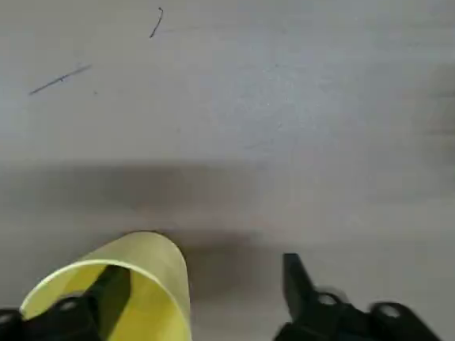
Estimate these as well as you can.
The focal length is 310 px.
The hand-frame displacement from the fingertips to the yellow cup is 33 mm left, 44 mm down and 19 mm forward.
